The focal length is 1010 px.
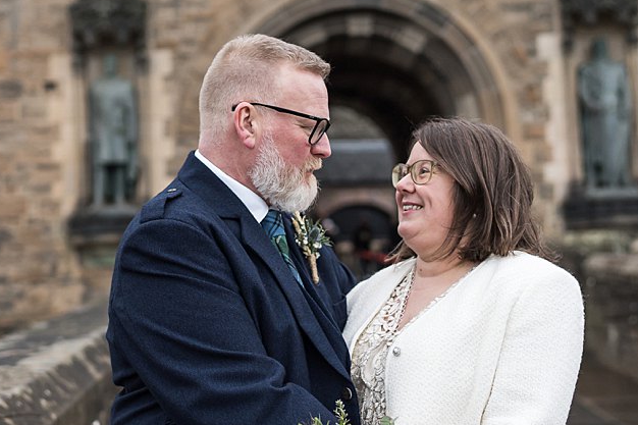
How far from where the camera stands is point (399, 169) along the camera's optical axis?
6.62ft

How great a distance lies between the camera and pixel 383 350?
6.17 feet

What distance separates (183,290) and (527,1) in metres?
10.4

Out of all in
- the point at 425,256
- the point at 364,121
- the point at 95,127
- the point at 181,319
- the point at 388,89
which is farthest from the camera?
the point at 364,121

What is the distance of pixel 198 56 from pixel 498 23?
3.32 m

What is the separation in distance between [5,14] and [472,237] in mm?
10283

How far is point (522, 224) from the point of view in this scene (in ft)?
6.20

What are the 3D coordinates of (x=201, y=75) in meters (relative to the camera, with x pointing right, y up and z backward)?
(-1.29, 1.50, -11.10)

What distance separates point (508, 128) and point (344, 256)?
12374 mm

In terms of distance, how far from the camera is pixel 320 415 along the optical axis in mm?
1591

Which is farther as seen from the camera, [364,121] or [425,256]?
[364,121]

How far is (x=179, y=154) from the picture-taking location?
1108cm

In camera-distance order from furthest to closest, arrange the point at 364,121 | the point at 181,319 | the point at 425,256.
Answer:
the point at 364,121 → the point at 425,256 → the point at 181,319

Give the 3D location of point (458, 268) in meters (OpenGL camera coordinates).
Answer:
(0.26, -0.11, -1.92)

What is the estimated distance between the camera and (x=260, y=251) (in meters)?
1.76

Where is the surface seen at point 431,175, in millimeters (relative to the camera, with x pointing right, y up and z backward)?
(208, 68, -1904)

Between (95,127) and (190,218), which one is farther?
(95,127)

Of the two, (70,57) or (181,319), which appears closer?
(181,319)

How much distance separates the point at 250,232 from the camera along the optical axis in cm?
177

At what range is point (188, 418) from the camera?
61.4 inches

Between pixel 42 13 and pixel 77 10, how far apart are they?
488 millimetres

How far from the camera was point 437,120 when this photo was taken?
1.96 meters

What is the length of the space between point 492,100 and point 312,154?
31.8 feet
